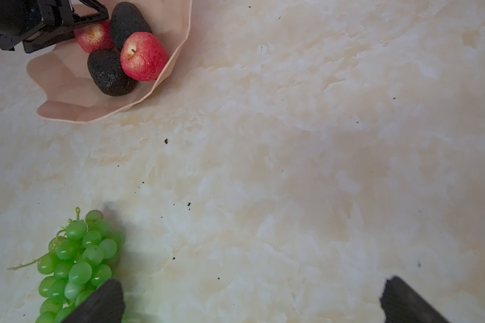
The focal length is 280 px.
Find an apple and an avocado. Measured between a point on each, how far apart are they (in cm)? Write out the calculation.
Apple: at (143, 56), depth: about 33.5 cm
Avocado: at (110, 78), depth: about 35.4 cm
Gap across the image: about 5.4 cm
Depth gap = 35.4 - 33.5 = 1.9 cm
Distance = sqrt(gap across the image^2 + depth gap^2) = sqrt(5.4^2 + 1.9^2) = 5.7 cm
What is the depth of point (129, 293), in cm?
29.0
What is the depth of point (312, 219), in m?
0.262
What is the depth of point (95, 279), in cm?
26.2
